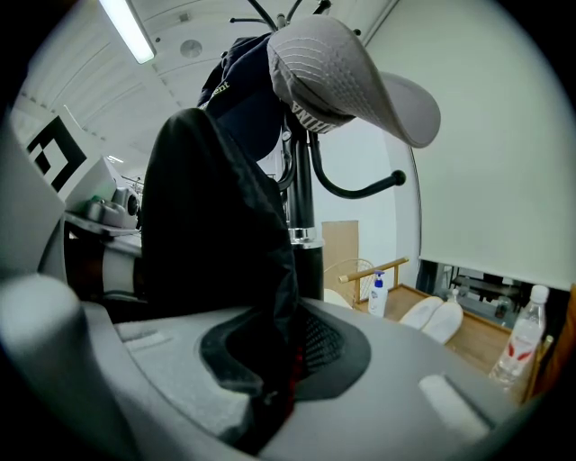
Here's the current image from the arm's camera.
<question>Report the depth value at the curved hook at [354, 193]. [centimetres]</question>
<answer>15.2 centimetres</answer>
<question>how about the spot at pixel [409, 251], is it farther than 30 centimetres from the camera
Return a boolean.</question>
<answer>True</answer>
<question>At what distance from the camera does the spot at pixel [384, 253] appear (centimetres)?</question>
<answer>69.1 centimetres</answer>
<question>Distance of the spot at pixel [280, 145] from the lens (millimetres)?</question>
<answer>157 millimetres</answer>
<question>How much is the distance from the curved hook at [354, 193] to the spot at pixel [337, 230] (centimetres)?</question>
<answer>114.8 centimetres</answer>
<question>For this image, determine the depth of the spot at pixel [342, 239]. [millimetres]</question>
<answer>1159 millimetres</answer>
